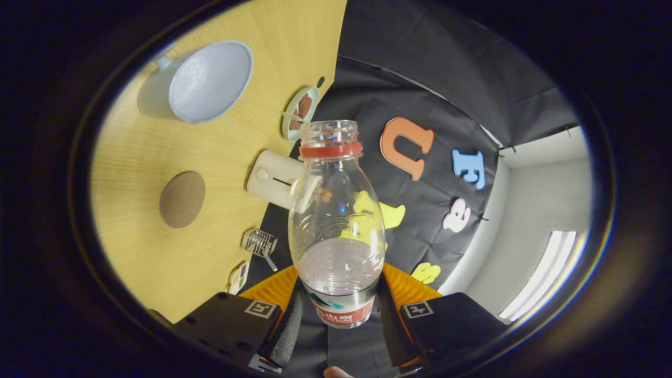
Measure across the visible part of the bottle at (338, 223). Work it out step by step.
True size ≈ 5.3 cm
Edges: (288, 227), (382, 221)
Size in pixels = √((382 - 288)² + (227 - 221)²) = 94 px
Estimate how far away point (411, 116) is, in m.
0.819
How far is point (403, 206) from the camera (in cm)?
87.6
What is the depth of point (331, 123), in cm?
7.7
